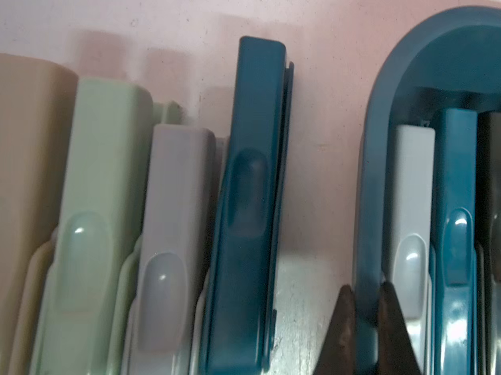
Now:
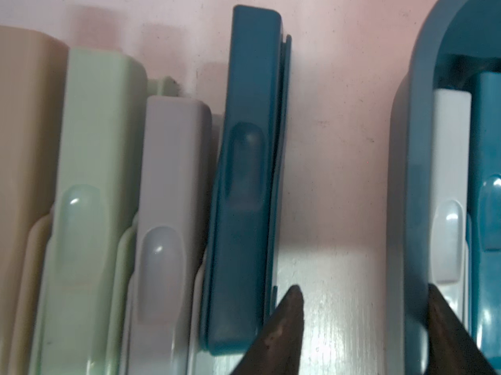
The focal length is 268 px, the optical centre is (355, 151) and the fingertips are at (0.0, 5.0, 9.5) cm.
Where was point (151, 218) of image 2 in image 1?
[154, 245]
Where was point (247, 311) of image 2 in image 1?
[247, 338]
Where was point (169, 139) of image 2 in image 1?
[174, 167]
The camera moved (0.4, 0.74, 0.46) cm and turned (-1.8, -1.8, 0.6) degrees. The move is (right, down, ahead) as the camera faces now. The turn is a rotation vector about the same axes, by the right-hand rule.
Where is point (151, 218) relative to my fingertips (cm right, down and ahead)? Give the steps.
Same point in image 1: (154, 245)
Lens distortion: small
Corrected for the turn = (154, 245) rotated by (1.8, 1.8, -0.6) degrees = (170, 236)
Shift in x = 170 - 151 = 19 px
Pixels from centre = 170 - 355 = -185 px
Depth = (focal length * move right - pixels from centre * move ahead) / shift = (268 * 0.4 - (-185) * 0.46) / 19 = (107.2 - (-85.1)) / 19 = 192.3 / 19 = 10.1 cm
Right of the camera: about -7.7 cm
Down from the camera: about 2.3 cm
Offset = (right, down, depth) - fingertips = (-7.7, 2.3, 10.1) - (0.0, 5.0, 9.5) = (-7.7, -2.7, 0.6) cm
If I closed now, would that point be between the fingertips? no
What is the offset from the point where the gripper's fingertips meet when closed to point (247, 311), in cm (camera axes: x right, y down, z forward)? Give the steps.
Same point in image 1: (247, 338)
Lens distortion: small
Corrected for the turn = (247, 338) rotated by (1.8, 1.8, -0.6) degrees = (261, 325)
Shift in x = 261 - 247 = 14 px
Pixels from centre = 261 - 355 = -94 px
Depth = (focal length * move right - pixels from centre * move ahead) / shift = (268 * 0.4 - (-94) * 0.46) / 14 = (107.2 - (-43.24)) / 14 = 150.44 / 14 = 10.7 cm
Right of the camera: about -4.3 cm
Down from the camera: about 6.0 cm
Offset = (right, down, depth) - fingertips = (-4.3, 6.0, 10.7) - (0.0, 5.0, 9.5) = (-4.3, 1.0, 1.2) cm
If I closed now, would that point be between the fingertips? maybe
